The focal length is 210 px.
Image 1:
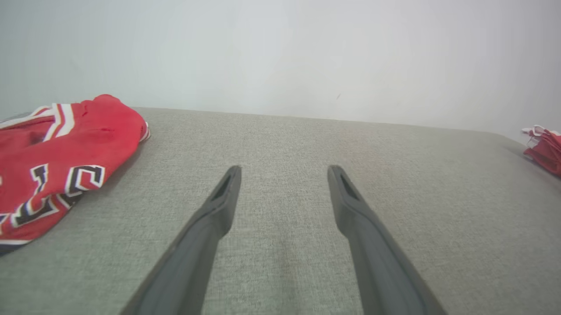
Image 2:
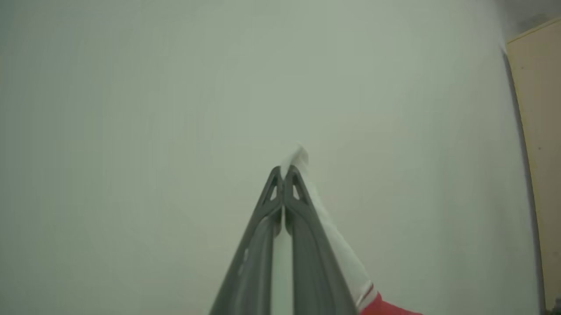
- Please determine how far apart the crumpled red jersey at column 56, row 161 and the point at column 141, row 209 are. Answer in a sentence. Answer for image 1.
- In the real scene, the crumpled red jersey at column 56, row 161 and the point at column 141, row 209 are separated by 8 cm, point to point.
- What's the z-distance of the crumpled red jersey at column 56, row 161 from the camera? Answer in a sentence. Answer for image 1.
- The crumpled red jersey at column 56, row 161 has a depth from the camera of 16 cm.
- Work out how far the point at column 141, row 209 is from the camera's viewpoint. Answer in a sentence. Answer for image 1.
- The z-distance from the camera to the point at column 141, row 209 is 17 cm.
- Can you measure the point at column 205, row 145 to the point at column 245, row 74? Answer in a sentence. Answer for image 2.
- The point at column 205, row 145 and the point at column 245, row 74 are 15 cm apart.
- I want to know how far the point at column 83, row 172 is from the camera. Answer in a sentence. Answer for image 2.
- The point at column 83, row 172 sits 27 cm from the camera.
